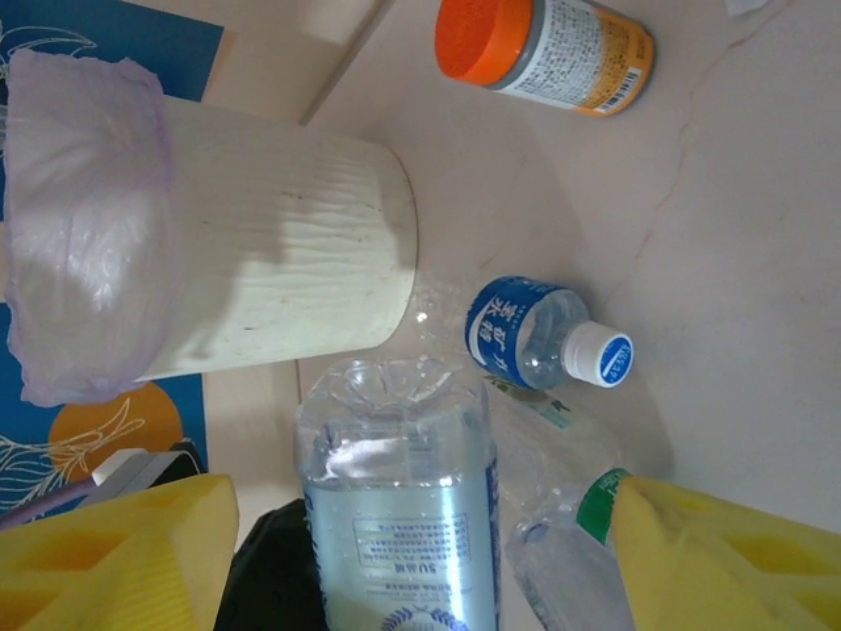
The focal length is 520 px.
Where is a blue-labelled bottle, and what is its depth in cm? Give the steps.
Position in the image: (396, 450)
Edge pixels: (305, 498), (496, 493)
Apparent size = √((496 − 305)² + (498 − 493)²) = 191 px
True size ≈ 5.6 cm
Distance from the camera = focal length × true size ÷ apparent size = 520 × 5.6 ÷ 191 = 15.2 cm
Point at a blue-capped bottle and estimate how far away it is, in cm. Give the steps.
Position in the image: (532, 334)
Edge pixels: (467, 319), (633, 355)
Apparent size = √((633 − 467)² + (355 − 319)²) = 170 px
True size ≈ 9.4 cm
Distance from the camera = focal length × true size ÷ apparent size = 520 × 9.4 ÷ 170 = 28.8 cm
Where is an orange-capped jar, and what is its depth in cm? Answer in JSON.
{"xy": [561, 53], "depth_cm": 23.8}
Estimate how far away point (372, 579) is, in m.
0.147
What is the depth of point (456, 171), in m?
0.425
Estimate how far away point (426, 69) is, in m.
0.459
